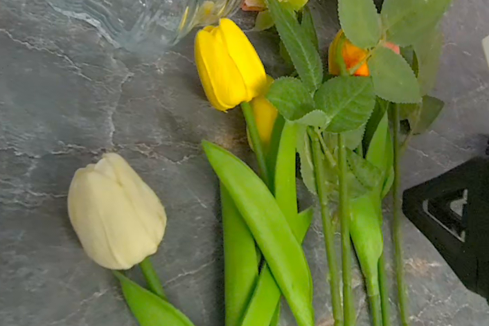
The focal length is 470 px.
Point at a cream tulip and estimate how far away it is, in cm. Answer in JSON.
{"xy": [115, 209], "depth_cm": 18.7}
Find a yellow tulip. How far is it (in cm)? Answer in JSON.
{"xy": [230, 67], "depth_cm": 23.9}
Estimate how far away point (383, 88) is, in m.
0.30
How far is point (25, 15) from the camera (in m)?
0.23
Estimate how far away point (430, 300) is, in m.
0.32
